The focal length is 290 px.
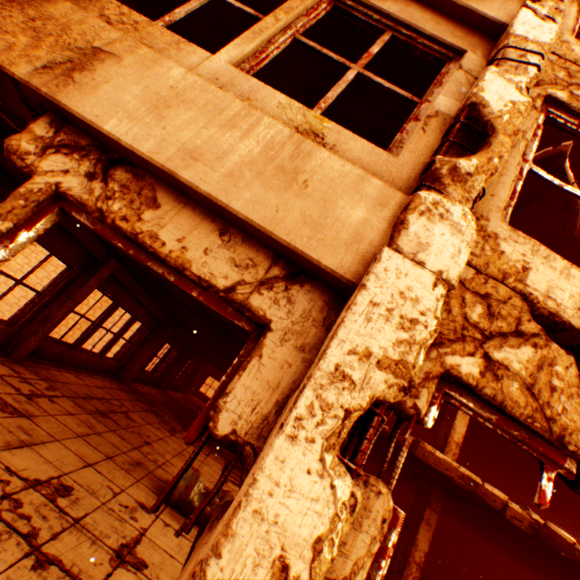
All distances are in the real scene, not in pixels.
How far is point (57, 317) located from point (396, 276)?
703 centimetres

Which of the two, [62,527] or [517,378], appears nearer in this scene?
[517,378]

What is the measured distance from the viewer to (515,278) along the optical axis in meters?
1.69

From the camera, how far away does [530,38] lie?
7.68 feet

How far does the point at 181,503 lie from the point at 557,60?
21.9 feet

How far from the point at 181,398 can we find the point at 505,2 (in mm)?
18413

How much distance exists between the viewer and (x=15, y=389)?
4.43m

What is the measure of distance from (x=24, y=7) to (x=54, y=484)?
4.04 meters

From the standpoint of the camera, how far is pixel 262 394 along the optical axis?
50.6 inches

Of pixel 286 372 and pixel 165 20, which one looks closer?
pixel 286 372

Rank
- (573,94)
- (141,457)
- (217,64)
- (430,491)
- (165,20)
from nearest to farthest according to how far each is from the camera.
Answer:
(217,64) < (165,20) < (573,94) < (141,457) < (430,491)

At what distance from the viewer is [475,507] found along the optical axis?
21.9 feet

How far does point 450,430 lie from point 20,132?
10.2 metres

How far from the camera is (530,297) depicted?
5.44ft

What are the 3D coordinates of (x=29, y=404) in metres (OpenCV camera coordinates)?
(-3.82, 1.68, 4.25)

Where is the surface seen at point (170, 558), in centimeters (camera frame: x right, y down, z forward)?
(-127, 286, 309)

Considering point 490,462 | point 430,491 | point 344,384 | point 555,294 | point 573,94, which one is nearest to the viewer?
point 344,384

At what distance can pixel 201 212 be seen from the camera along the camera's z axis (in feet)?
5.22

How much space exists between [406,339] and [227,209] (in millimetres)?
1049

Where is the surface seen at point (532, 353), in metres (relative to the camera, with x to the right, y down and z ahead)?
(1.28, 0.34, 1.54)

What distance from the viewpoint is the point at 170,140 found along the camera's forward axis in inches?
61.9

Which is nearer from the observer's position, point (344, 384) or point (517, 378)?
point (344, 384)

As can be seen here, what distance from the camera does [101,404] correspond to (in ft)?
20.8
